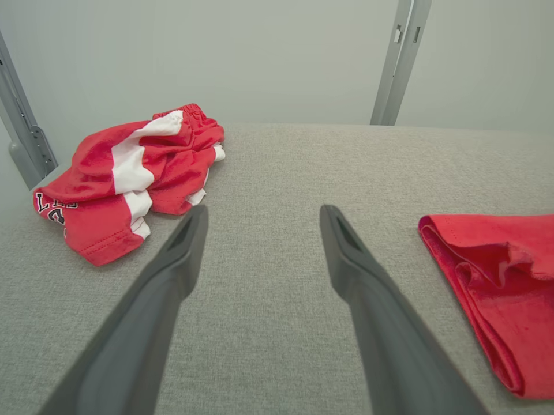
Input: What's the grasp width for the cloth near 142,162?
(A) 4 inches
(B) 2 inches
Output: A
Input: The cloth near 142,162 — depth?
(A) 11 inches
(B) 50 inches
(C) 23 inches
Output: A
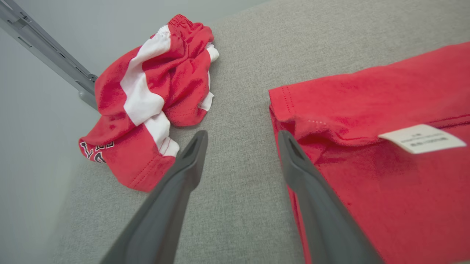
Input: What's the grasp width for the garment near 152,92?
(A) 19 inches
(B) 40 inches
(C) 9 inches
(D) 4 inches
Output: D
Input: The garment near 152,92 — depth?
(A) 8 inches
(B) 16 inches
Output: A
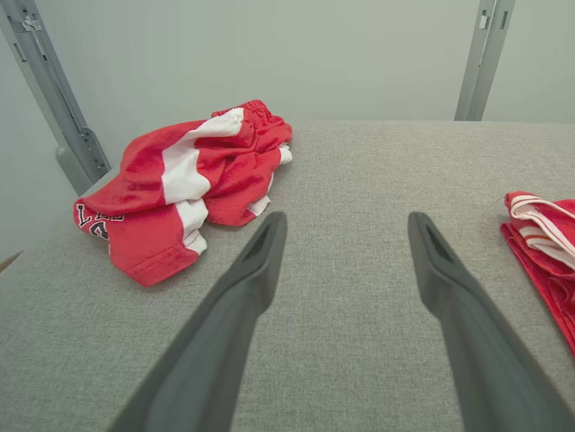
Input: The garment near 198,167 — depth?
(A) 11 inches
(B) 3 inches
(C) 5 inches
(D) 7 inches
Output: A
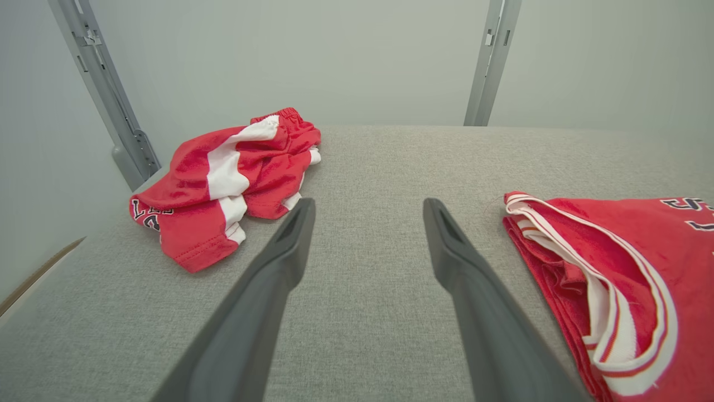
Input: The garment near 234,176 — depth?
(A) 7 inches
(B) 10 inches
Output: B
